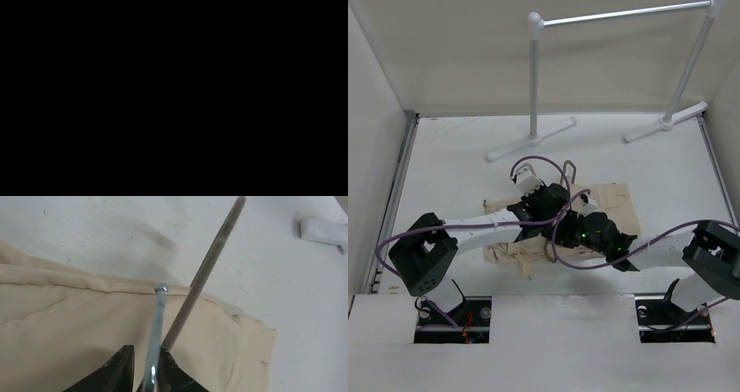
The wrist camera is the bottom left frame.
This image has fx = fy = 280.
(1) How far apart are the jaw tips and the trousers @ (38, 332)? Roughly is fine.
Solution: 11 centimetres
